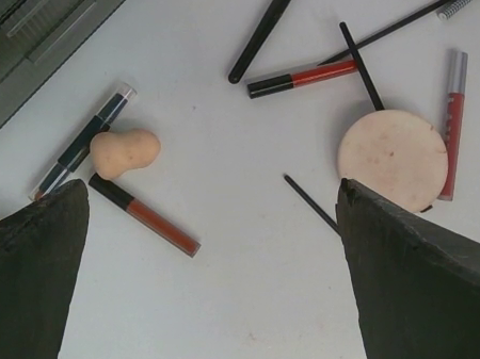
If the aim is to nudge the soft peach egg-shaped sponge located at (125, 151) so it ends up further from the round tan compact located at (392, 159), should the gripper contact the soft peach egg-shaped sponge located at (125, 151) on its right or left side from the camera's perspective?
right

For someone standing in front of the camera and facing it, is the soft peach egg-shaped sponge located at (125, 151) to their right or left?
right

